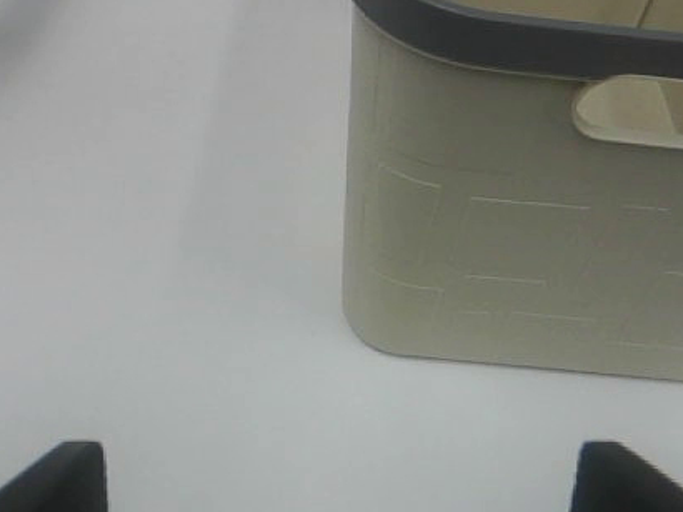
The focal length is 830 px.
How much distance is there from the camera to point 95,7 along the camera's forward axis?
0.60 meters

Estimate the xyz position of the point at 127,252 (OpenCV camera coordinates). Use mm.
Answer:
(-118, -2, 460)

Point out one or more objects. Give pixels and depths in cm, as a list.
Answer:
- beige basket (588, 232): 32.6 cm

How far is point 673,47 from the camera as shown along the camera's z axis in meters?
0.25

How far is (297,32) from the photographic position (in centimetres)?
60.0

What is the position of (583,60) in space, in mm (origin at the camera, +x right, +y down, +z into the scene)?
(71, -57, 248)

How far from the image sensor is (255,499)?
37.4 centimetres

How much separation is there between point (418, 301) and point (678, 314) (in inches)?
4.48

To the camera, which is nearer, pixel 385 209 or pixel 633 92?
pixel 385 209

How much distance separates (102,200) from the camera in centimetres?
48.3

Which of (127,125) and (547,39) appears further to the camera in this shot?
(127,125)

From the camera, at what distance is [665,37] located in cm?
24.3

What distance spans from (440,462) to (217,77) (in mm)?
304

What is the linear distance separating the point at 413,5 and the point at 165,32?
37.9cm

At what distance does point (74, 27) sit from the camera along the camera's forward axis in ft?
1.92

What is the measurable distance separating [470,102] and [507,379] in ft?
0.63

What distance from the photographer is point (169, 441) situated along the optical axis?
0.39m

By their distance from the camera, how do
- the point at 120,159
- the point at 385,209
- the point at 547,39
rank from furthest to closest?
1. the point at 120,159
2. the point at 385,209
3. the point at 547,39
